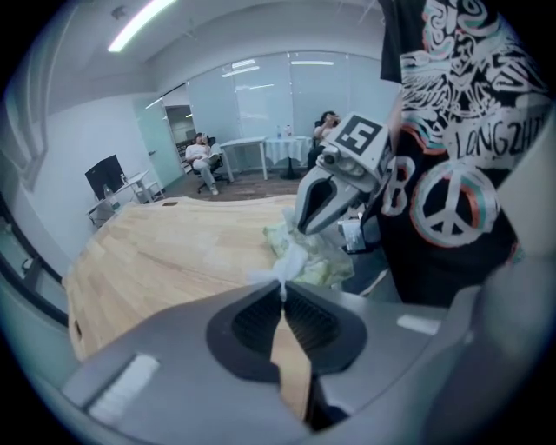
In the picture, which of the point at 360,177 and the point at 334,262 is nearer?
the point at 360,177

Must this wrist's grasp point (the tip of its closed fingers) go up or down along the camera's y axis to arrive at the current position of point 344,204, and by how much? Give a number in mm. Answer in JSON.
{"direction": "up", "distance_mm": 72}

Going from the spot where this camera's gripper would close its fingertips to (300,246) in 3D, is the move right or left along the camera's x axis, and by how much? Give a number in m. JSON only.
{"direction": "right", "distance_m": 0.027}

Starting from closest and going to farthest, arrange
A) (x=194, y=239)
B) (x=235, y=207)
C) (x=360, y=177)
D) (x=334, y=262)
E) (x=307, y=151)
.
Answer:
(x=360, y=177)
(x=334, y=262)
(x=194, y=239)
(x=235, y=207)
(x=307, y=151)

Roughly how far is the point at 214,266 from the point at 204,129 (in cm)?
360.4

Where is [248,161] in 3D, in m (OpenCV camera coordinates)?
(-0.733, -1.317, 2.845)

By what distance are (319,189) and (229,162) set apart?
125.38 inches

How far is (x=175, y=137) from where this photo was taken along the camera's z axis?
2828 millimetres

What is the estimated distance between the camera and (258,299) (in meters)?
0.07

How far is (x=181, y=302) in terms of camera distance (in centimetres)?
20.5

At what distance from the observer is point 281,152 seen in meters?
2.02

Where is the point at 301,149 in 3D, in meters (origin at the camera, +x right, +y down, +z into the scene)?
(0.343, -1.091, 1.939)

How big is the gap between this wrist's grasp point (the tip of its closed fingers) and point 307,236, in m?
0.13

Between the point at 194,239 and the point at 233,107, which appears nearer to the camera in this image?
the point at 194,239

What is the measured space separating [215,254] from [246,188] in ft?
7.15

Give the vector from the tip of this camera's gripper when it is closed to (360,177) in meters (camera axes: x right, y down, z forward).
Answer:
(0.106, -0.110, 0.051)

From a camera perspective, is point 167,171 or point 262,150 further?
point 167,171

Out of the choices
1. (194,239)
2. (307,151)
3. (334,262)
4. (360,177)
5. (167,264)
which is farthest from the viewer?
(307,151)

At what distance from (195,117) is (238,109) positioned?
1.16 metres

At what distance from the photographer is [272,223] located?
37.3cm

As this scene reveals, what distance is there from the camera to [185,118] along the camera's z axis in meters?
2.54

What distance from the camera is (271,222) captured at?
1.245 feet

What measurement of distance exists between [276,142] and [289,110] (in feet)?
3.07

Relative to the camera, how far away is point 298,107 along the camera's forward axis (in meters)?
2.08

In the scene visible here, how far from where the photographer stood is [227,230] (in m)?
0.36

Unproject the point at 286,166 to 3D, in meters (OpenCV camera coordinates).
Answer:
(0.142, -1.099, 2.670)

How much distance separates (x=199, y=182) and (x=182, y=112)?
6.936 ft
